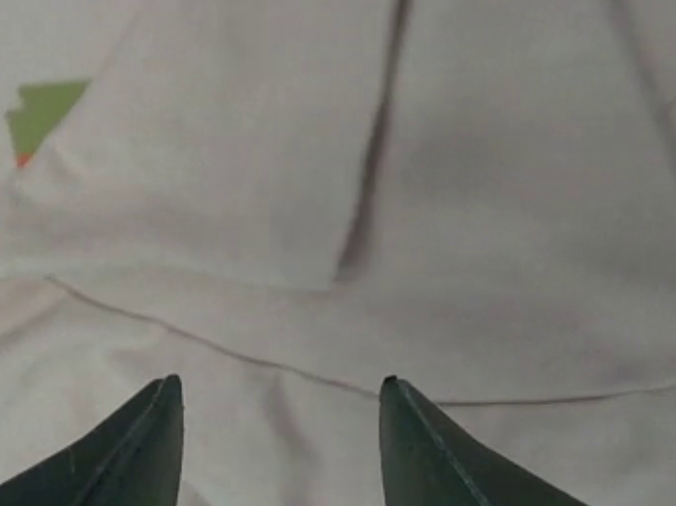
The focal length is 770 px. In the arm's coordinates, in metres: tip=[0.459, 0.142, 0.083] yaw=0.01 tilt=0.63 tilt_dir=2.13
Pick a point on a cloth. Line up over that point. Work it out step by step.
Cloth: pixel (419, 118)
Spot straight below the gripper: (371, 287)
Offset right in the picture ≈ 0.011 m
Offset up in the picture ≈ 0.046 m
Picture right, in the arm's axes = (cos(yaw), sin(yaw)) = (cos(0.01), sin(0.01)) = (1.000, 0.010)
Picture up, in the arm's axes = (-sin(yaw), cos(yaw)) = (-0.010, 1.000)
Move = offset right × picture right + offset up × picture up = 0.011 × (1.000, 0.010) + 0.046 × (-0.010, 1.000) = (0.011, 0.046) m
Goal = tip + move = (0.459, 0.142) + (0.011, 0.046) = (0.470, 0.188) m
Distance to move = √(0.011² + 0.046²) = 0.047 m
Lined up already (within 0.02 m)? 0.047 ≥ 0.02, so no
